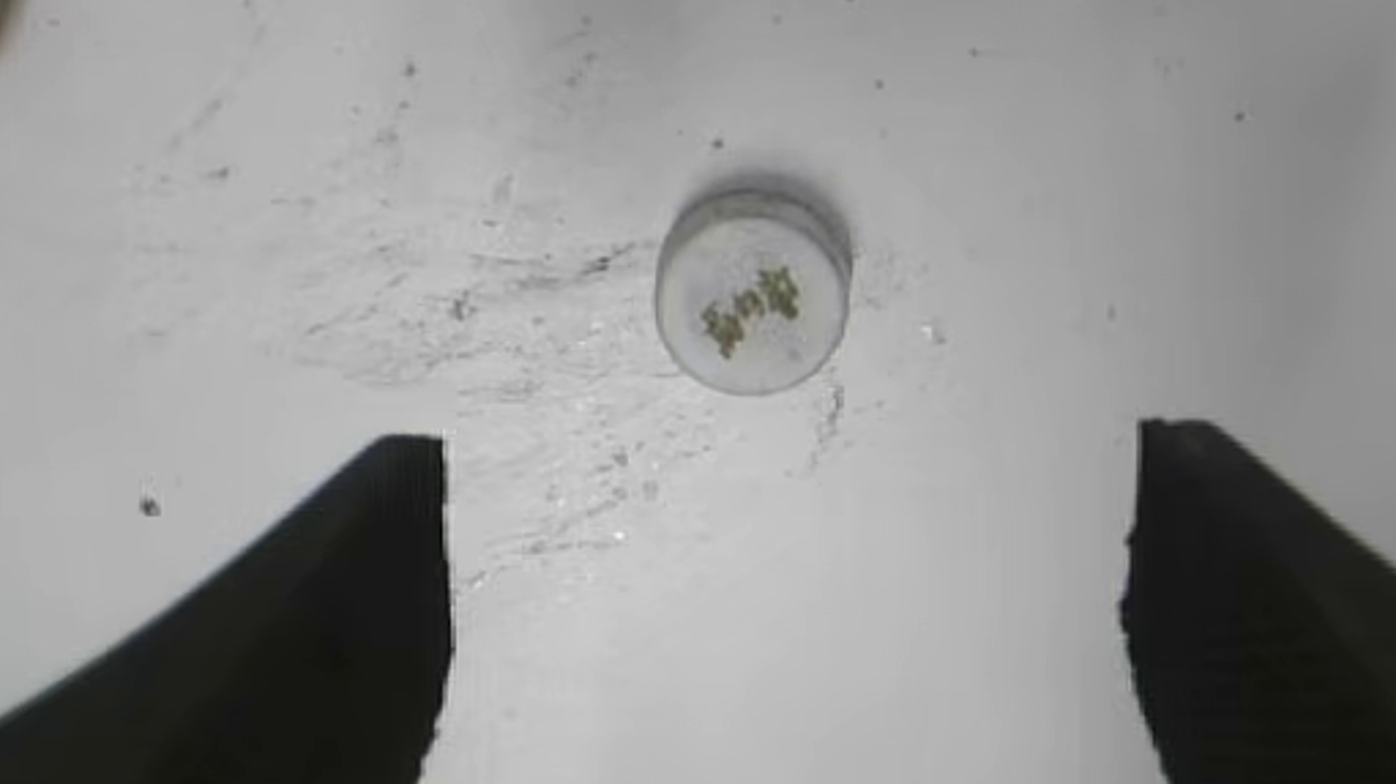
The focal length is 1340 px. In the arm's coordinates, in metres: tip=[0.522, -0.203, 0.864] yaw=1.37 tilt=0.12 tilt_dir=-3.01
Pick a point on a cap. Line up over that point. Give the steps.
Cap: pixel (749, 288)
Where the gripper would land: (810, 253)
Error right in the image ≈ -0.009 m
Error up in the image ≈ -0.005 m
Image right, in the arm's axes = (cos(yaw), sin(yaw)) = (cos(1.37), sin(1.37)) = (0.199, 0.980)
Image up, in the arm's axes = (-sin(yaw), cos(yaw)) = (-0.980, 0.199)
Move = error right × image right + error up × image up = -0.009 × (0.199, 0.980) + (-0.005) × (-0.980, 0.199) = (0.003, -0.010) m
Goal = tip + move = (0.522, -0.203) + (0.003, -0.010) = (0.525, -0.213) m
Length of the move = √(0.003² + (-0.010)²) = 0.010 m
Lined up before the move (within 0.02 m)? 0.010 < 0.02, so yes
